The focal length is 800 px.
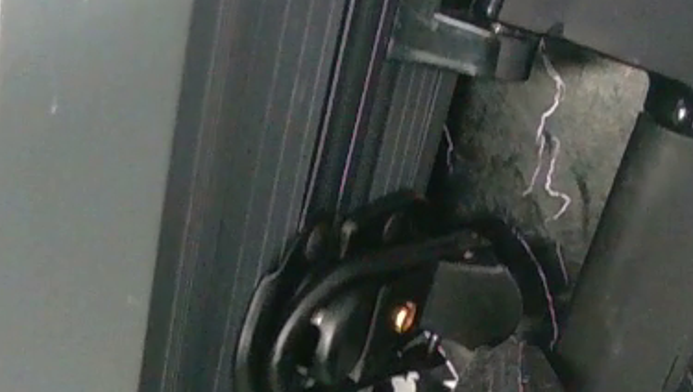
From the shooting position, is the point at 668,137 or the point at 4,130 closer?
the point at 4,130

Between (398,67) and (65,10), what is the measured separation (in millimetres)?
56

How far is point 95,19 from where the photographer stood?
7.8 cm

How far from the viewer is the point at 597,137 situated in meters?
0.151

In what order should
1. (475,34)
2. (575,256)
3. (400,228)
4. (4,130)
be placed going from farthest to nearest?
(575,256), (400,228), (475,34), (4,130)

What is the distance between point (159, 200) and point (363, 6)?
38mm

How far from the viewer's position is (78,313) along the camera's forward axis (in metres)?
0.089

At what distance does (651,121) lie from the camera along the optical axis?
12.5cm

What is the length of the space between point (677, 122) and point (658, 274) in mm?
27

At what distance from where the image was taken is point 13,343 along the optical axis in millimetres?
88

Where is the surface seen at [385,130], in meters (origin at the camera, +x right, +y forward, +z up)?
(0.007, 0.127, 0.010)

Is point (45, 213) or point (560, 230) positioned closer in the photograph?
point (45, 213)

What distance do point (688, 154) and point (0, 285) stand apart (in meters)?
0.096

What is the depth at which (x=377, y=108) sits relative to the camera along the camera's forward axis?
0.122 m

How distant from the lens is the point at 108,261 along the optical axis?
8.8cm

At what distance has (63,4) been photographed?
0.076 m

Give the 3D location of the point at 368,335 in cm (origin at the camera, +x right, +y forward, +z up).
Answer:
(0.4, 12.7, -2.2)

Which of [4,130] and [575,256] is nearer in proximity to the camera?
[4,130]

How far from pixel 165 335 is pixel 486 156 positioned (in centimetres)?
8.5

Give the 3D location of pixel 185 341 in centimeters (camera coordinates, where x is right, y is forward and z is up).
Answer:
(-1.9, 10.2, -1.8)

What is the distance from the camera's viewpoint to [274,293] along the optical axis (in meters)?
0.113

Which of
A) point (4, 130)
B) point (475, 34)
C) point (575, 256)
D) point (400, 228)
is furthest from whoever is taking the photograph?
point (575, 256)

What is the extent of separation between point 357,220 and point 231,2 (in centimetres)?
4.8
